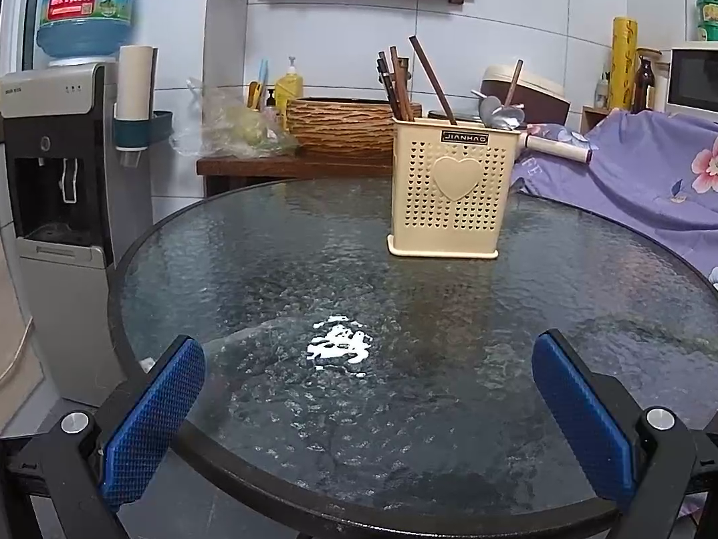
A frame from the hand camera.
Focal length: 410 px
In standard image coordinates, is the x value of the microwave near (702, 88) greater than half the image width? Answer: yes
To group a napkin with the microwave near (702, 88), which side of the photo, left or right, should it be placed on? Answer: right
